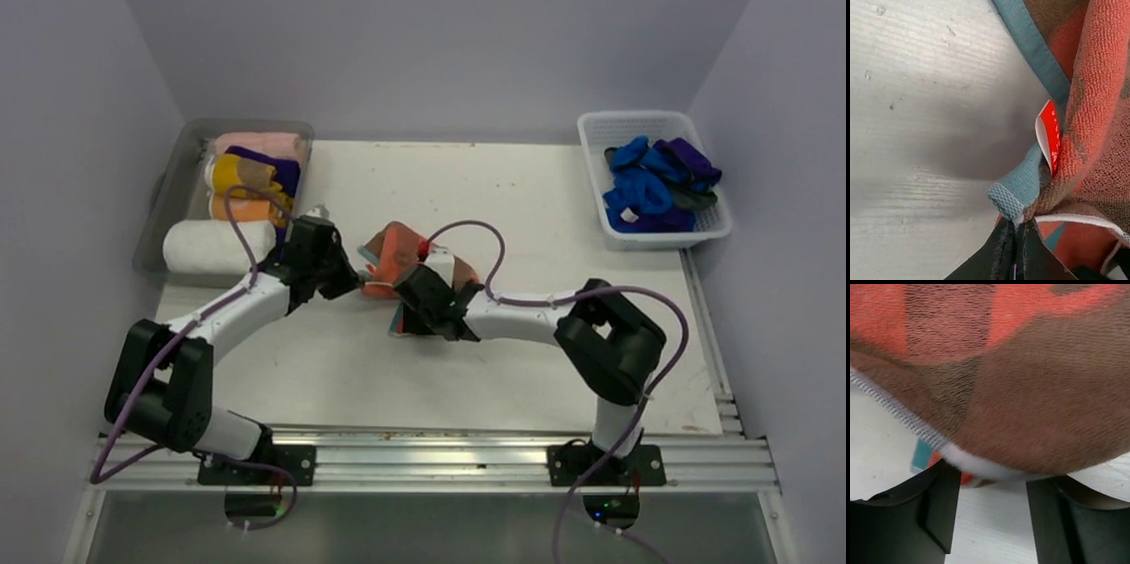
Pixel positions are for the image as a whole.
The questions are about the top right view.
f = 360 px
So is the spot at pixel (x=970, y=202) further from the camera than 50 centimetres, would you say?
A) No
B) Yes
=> A
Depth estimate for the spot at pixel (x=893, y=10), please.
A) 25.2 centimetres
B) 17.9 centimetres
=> B
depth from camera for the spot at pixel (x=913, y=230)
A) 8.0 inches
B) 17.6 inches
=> A
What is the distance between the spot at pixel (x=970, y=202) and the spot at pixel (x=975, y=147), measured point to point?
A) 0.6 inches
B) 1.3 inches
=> B
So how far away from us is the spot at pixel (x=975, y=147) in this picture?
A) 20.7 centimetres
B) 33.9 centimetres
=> A
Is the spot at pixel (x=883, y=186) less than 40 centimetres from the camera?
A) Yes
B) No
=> A
